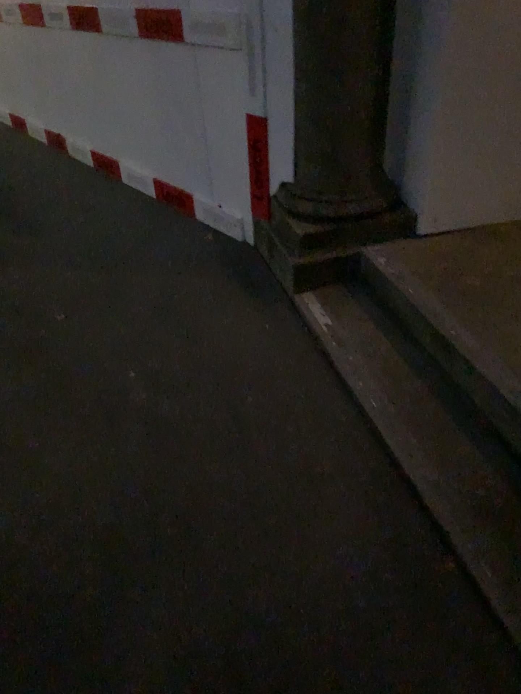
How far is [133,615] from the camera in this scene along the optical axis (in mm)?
1463

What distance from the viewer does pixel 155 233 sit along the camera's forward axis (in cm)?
347

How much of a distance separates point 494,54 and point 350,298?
1.14 metres

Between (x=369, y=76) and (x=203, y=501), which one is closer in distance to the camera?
(x=203, y=501)

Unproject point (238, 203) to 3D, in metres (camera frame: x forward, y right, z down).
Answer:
(3.16, -0.11, -0.75)

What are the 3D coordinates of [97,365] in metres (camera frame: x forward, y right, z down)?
(2.38, -0.67, 0.11)

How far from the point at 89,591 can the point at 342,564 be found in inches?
26.6

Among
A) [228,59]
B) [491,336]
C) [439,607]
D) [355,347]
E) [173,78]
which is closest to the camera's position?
[439,607]

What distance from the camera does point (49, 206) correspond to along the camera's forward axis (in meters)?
4.01

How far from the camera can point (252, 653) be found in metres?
1.36

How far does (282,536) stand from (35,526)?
740mm

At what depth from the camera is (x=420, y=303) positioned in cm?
219

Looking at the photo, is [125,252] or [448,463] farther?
[125,252]

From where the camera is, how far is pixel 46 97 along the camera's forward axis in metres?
4.89

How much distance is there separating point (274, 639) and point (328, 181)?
1860 millimetres

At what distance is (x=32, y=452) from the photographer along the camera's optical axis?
1973 mm

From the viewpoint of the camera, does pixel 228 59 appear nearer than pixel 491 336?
No

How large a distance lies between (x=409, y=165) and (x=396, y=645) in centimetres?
205

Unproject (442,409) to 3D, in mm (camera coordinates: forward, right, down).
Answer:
(1966, 626, 239)

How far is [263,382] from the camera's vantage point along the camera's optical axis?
2.20m

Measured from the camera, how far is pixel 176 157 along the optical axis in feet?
11.6

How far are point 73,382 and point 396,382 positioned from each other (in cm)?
126

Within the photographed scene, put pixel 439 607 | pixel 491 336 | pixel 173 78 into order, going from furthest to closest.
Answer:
pixel 173 78 → pixel 491 336 → pixel 439 607
